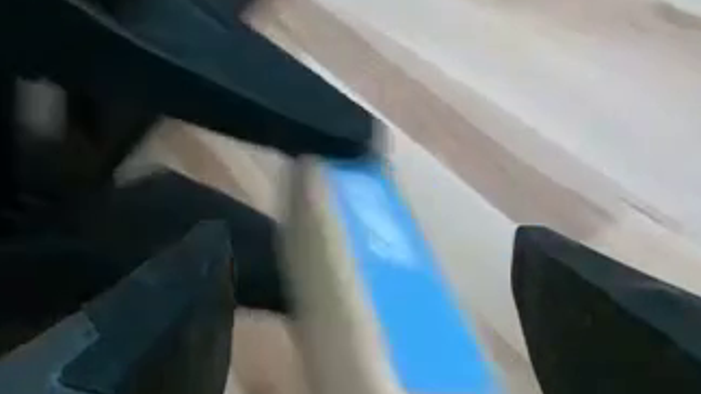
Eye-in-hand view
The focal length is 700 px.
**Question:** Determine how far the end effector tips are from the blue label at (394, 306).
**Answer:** ~1.0 inches

